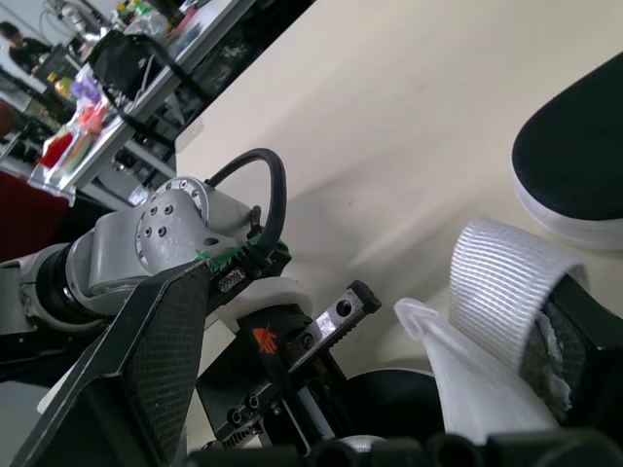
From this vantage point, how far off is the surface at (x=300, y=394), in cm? 15.1 cm
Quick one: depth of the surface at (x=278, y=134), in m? 0.382 m
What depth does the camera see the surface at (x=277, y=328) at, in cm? 15.4 cm
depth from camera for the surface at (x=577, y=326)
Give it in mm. 63 mm
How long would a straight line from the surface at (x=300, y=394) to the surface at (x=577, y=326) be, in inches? 4.4 in
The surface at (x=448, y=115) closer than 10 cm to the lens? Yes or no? no
